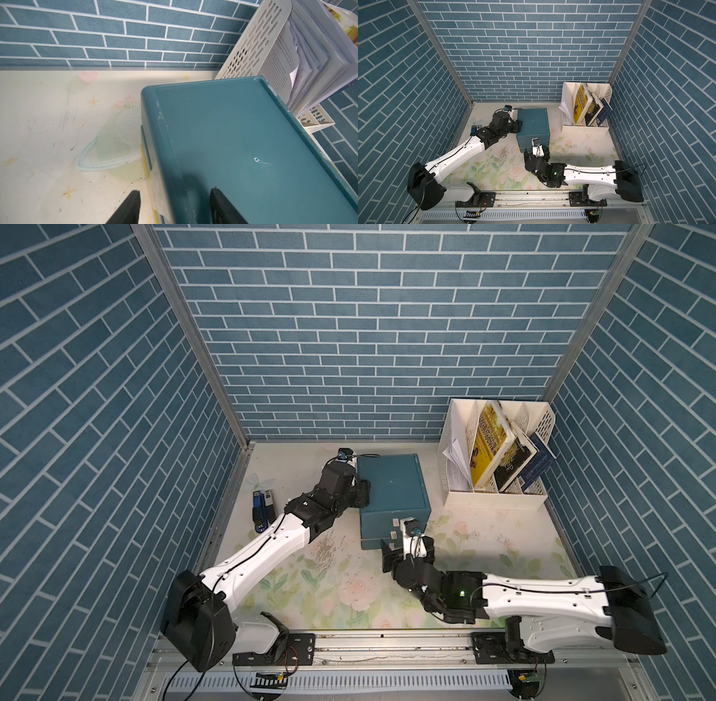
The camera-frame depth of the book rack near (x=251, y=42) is 34 centimetres.
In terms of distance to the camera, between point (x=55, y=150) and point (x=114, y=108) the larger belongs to point (x=114, y=108).
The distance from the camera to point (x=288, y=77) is 26 centimetres.
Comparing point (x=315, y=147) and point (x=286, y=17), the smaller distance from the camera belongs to point (x=315, y=147).
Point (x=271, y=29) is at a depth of 29 centimetres.
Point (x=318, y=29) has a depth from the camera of 20 centimetres.
